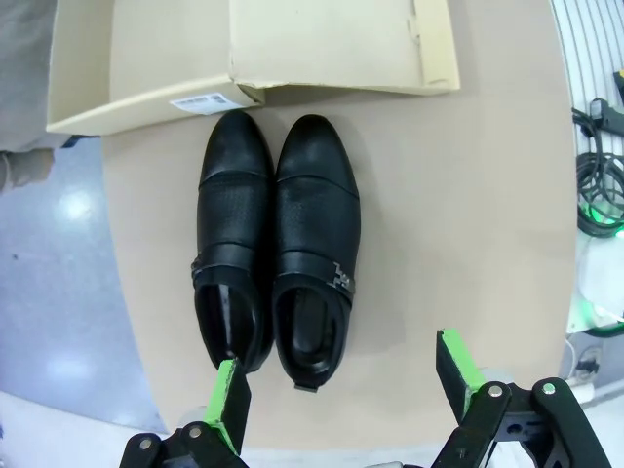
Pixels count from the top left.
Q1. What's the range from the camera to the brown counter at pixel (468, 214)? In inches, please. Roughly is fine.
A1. 15 inches or so.

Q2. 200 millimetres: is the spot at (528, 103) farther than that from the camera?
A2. Yes

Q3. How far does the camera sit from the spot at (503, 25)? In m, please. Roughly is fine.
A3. It's about 0.32 metres away.

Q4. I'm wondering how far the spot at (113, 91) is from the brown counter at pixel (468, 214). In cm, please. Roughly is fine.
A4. Somewhere around 46 centimetres.

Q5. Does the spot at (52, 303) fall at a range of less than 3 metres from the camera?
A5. Yes

